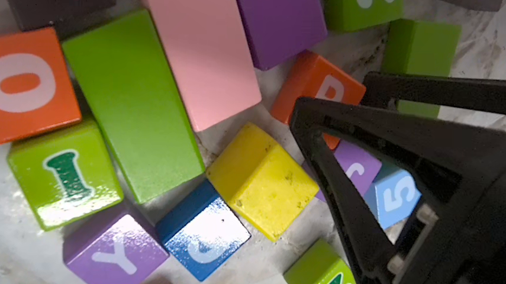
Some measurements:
If motion from the long green block at (x=116, y=58)'s position to the yellow cube at (x=258, y=178)'s position continued one more equal step, would it end up to the left or right of the yellow cube at (x=258, y=178)?
Answer:
right
From the camera's view, which way should the yellow cube at (x=258, y=178) be slid if it is meant to get closer to the long green block at (x=116, y=58) sideways: right or left?
Answer:
left
